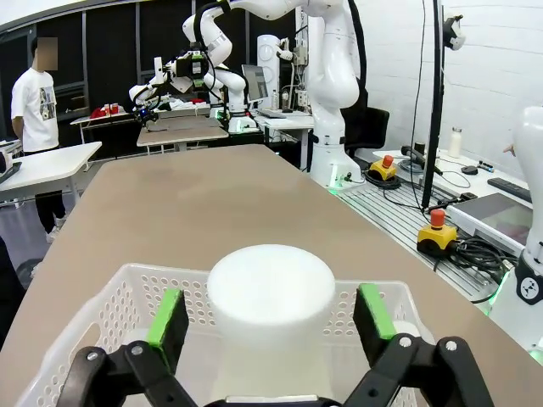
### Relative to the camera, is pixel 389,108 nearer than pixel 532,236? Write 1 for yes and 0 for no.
0

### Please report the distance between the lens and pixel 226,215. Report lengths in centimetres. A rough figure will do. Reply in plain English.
58cm, roughly.

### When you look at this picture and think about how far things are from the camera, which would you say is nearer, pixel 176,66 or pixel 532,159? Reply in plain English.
Pixel 532,159 is closest.

